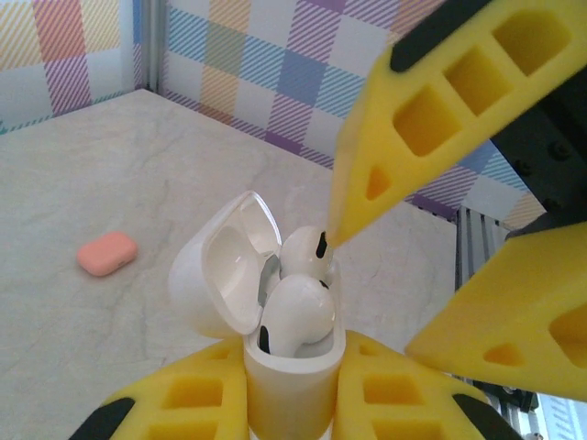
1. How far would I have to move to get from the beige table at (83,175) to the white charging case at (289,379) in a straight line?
0.544 meters.
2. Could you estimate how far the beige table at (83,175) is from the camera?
0.512 meters.
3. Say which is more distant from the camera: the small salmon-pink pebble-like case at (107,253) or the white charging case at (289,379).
The small salmon-pink pebble-like case.
